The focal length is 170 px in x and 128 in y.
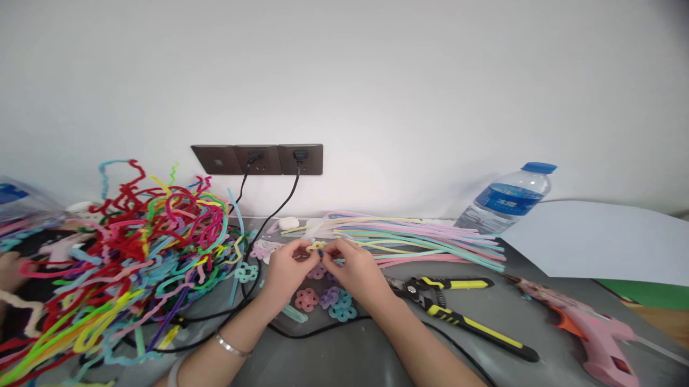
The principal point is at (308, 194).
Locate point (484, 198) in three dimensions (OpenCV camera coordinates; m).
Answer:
(0.331, 0.010, 0.315)

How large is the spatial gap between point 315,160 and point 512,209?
1.175 ft

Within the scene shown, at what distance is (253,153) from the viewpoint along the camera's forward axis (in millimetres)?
315

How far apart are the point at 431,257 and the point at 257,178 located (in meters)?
0.41

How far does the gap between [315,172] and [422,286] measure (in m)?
0.33

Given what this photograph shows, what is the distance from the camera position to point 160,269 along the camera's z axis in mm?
250

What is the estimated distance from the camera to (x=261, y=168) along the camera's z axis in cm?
35.0

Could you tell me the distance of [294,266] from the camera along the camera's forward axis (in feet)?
0.84

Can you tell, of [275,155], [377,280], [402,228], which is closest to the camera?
[377,280]

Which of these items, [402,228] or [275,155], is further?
[402,228]

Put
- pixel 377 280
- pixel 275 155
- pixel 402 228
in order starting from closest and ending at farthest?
pixel 377 280 < pixel 275 155 < pixel 402 228

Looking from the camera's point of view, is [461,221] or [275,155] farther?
[461,221]

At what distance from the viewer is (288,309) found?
265mm

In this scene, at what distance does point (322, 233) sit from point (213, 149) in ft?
1.07

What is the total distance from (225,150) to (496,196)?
19.93 inches

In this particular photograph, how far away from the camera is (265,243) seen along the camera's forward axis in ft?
1.20

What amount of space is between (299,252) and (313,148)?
0.26 meters

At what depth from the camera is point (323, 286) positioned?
0.30 metres

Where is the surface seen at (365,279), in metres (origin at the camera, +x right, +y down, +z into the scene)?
(0.078, 0.153, 0.227)

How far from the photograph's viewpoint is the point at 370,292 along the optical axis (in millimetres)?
221

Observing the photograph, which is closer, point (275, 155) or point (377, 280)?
point (377, 280)

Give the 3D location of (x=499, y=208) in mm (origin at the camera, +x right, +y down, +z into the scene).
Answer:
(343, 34, 301)

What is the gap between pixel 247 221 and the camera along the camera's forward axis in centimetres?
41.1
